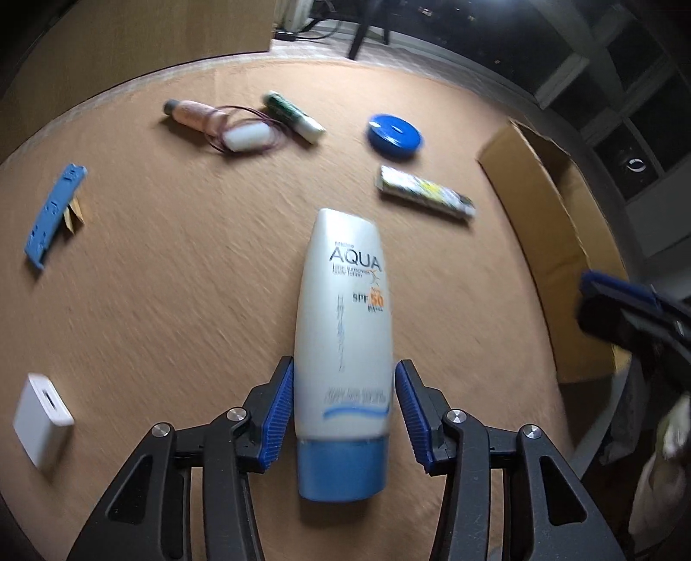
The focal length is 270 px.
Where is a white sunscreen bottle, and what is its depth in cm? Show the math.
Pixel: (343, 311)
Opposite edges: (293, 355), (393, 355)
Span in the image = 393 - 293 = 100 px
Real span: about 4.1 cm
Distance = focal length * real span / span in the image = 270 * 4.1 / 100 = 11.1 cm
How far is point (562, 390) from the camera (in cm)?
16.9
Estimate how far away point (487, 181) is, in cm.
22.1
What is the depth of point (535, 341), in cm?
17.4
